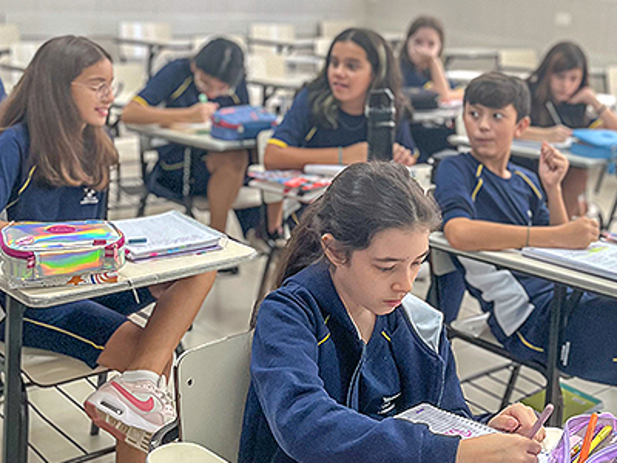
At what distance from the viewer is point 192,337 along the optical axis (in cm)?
332

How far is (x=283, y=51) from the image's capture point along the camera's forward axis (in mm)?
8148

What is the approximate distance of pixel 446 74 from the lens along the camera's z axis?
5576mm

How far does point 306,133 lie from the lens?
3.40m

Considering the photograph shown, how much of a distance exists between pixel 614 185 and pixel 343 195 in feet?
17.6

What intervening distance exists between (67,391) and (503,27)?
609cm

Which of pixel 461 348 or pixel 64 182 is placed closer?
pixel 64 182

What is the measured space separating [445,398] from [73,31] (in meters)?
6.41

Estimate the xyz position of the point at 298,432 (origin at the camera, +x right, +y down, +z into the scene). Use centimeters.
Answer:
(-1, 27, 123)

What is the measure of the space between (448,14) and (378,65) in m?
5.48

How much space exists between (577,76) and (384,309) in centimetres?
290

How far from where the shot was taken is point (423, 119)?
4.16 meters

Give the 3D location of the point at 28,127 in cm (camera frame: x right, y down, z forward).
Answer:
(-67, -25, 225)

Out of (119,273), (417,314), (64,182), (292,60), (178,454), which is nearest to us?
(178,454)

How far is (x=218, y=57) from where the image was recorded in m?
3.80

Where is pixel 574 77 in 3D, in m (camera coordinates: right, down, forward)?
(1.15, -0.67, 3.97)

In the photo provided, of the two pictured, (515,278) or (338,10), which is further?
(338,10)

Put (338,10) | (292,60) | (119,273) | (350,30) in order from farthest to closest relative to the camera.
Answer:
(338,10) → (292,60) → (350,30) → (119,273)

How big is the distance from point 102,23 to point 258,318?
260 inches

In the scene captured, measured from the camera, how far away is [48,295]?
1.79 meters

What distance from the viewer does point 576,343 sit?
86.9 inches

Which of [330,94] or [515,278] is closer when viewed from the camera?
[515,278]

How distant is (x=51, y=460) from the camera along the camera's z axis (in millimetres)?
2435
